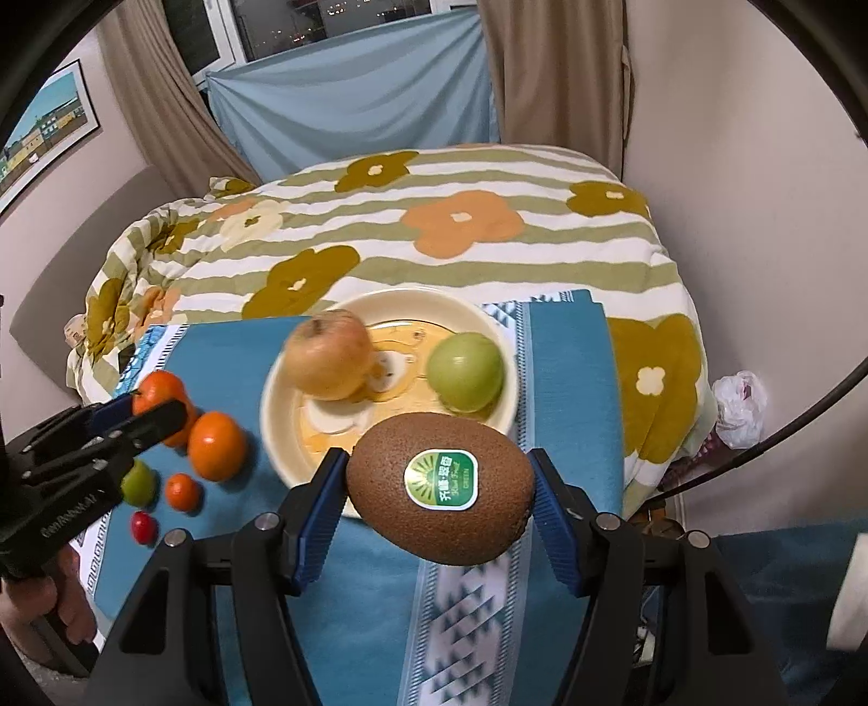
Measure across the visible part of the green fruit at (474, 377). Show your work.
Actual span ~ 5.7 cm
Endpoints: (430, 355), (503, 392)
Apparent span = sqrt((503 - 430)**2 + (392 - 355)**2) = 82 px
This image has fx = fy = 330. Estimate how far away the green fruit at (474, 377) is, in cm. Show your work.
Distance = focal length * actual span / apparent span = 330 * 5.7 / 82 = 22.9 cm
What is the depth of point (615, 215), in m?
0.64
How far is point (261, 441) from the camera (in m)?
0.27
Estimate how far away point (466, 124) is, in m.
1.15
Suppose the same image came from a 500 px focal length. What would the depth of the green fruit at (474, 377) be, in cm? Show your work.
Distance = focal length * actual span / apparent span = 500 * 5.7 / 82 = 34.8 cm
